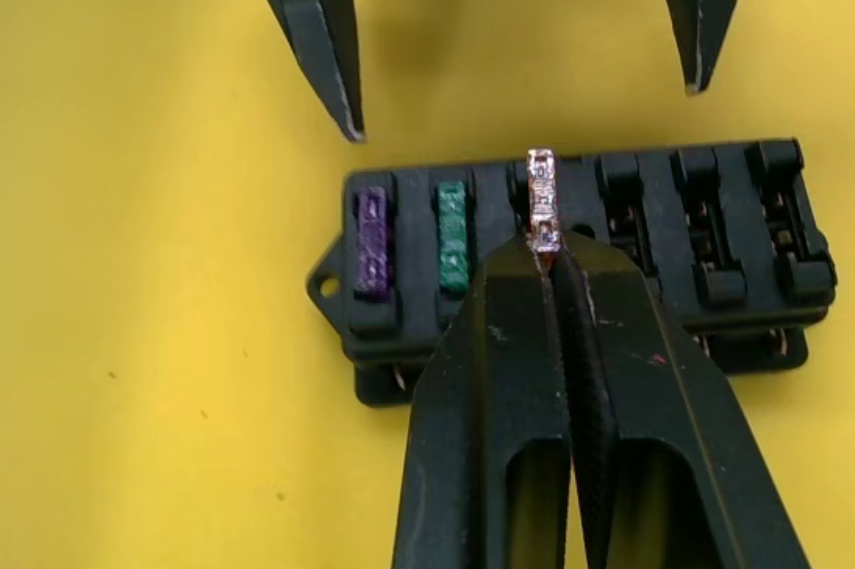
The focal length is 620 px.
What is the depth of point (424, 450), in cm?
6.2
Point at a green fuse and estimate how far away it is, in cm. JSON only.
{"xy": [454, 264], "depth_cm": 11.0}
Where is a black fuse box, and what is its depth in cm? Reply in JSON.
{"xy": [726, 241], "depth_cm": 11.3}
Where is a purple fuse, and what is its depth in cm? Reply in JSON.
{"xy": [374, 264], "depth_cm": 10.7}
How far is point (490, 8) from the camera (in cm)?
16.6
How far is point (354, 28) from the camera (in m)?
0.14
